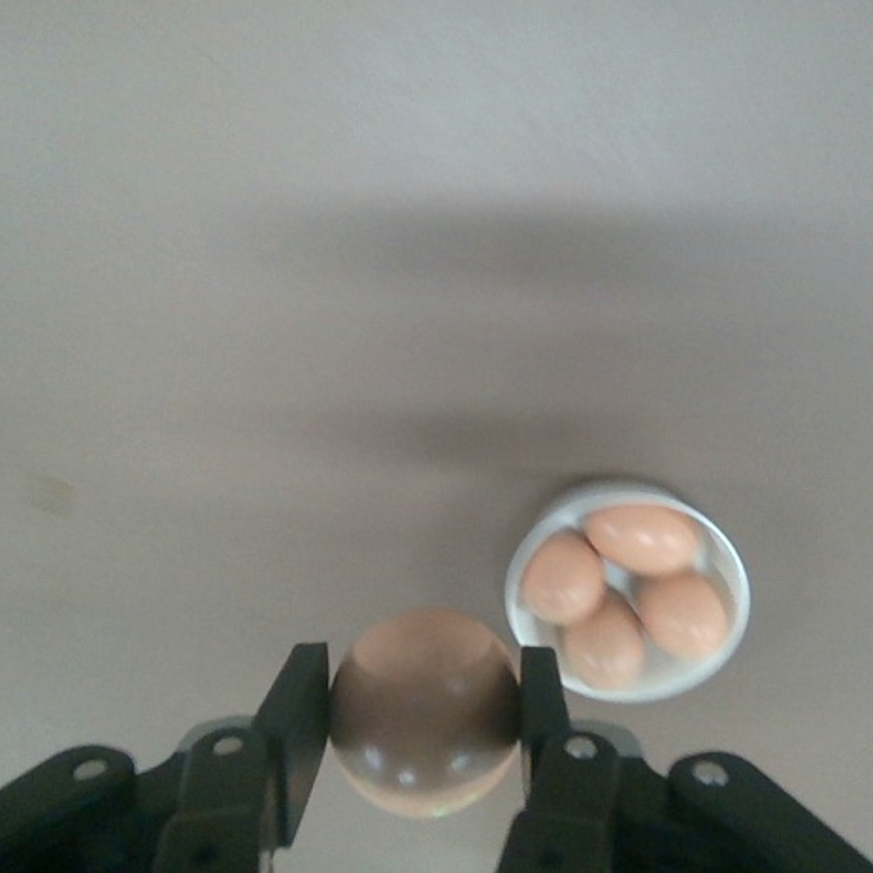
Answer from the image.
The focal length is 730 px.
Question: The egg near x=642, y=538, length end to end?
Answer: 5.5 centimetres

Question: depth from camera for the white bowl
Answer: 38.5 centimetres

Question: What is the distance between the camera and the egg near x=642, y=538?
Answer: 35.9 centimetres

